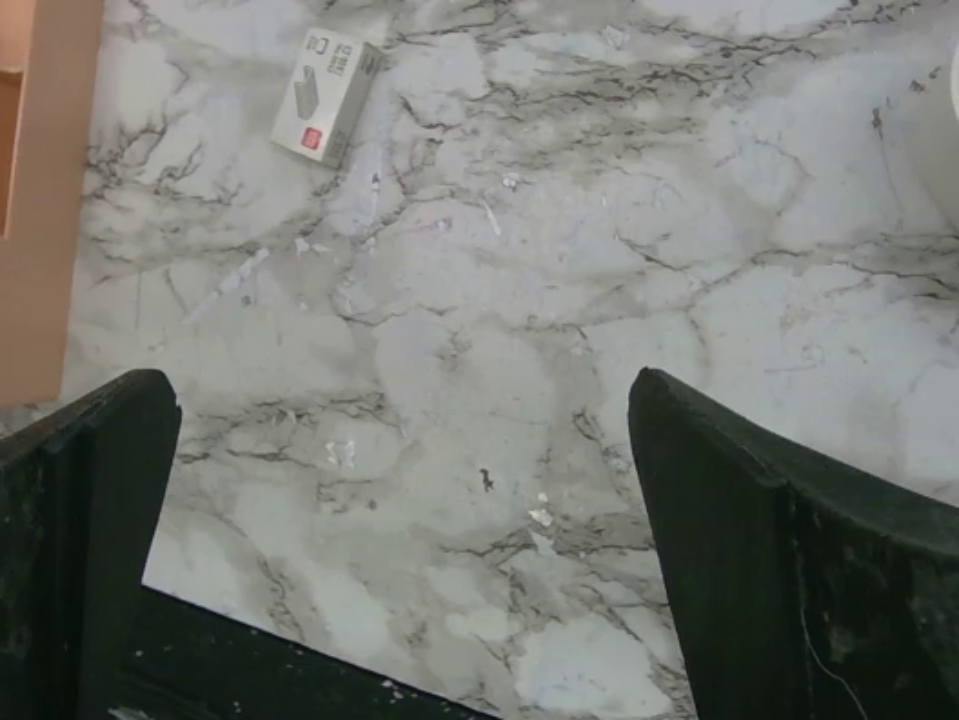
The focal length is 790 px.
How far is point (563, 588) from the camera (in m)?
0.306
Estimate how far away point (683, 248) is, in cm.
29.4
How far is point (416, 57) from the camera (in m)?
0.340
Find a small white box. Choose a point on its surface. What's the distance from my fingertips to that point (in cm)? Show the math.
Where the fingertips would meet: at (398, 389), depth ~ 14.9 cm
Small white box: at (322, 100), depth ~ 33.7 cm
Ahead = object depth - fingertip depth = 33.7 - 14.9 = 18.8 cm
Right of the fingertips ~ -3.9 cm
Down from the fingertips ~ -9.9 cm
Distance = sqrt(ahead**2 + right**2 + down**2) = sqrt(18.8**2 + (-3.9)**2 + (-9.9)**2) = 21.6 cm
